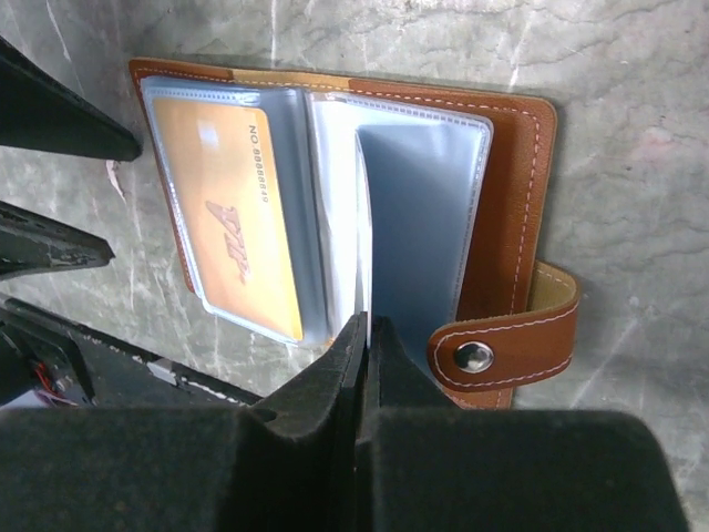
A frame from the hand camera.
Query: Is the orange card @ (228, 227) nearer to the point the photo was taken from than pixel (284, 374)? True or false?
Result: true
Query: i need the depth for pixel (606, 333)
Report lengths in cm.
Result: 12.5
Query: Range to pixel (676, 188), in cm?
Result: 10.0
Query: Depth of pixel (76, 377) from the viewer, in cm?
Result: 39.2
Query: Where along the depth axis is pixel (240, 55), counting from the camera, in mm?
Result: 158
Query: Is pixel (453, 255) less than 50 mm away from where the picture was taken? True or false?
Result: false
